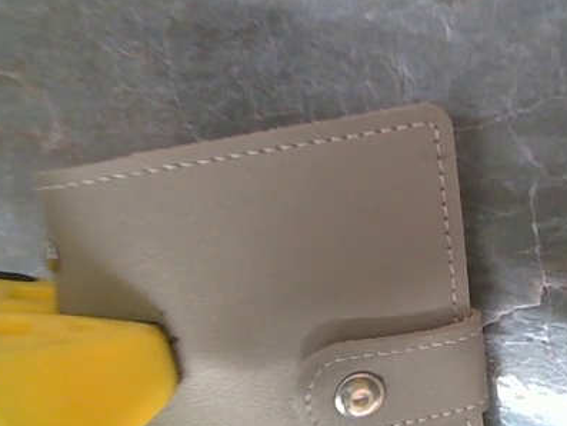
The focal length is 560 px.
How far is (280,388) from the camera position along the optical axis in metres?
0.10

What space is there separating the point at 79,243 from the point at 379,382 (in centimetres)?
6.0

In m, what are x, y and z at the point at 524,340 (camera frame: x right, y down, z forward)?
(0.052, 0.027, 0.113)

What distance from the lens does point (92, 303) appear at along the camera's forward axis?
108mm

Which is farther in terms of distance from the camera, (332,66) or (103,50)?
(103,50)

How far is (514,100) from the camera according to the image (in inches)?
4.13

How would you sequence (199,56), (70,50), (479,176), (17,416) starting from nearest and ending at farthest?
1. (17,416)
2. (479,176)
3. (199,56)
4. (70,50)

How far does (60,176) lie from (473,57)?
0.08 metres

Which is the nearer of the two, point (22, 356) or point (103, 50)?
point (22, 356)

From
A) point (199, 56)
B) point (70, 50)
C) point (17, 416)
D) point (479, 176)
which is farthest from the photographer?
point (70, 50)

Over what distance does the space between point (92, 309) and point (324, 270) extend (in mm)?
45

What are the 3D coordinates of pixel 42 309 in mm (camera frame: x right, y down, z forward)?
(-47, 19, 114)

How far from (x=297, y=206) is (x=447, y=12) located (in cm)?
4.9

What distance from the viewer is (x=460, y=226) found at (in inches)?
3.79

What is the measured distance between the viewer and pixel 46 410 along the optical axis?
0.302ft

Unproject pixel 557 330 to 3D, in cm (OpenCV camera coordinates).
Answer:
(5.7, 2.4, 10.9)

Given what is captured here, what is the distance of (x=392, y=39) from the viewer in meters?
0.12

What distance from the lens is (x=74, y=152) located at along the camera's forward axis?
0.560 feet

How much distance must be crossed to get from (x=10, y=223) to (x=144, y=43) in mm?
86

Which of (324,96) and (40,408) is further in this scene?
(324,96)

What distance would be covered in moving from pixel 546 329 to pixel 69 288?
0.10 metres

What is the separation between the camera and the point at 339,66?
0.12 meters

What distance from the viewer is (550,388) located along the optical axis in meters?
0.11
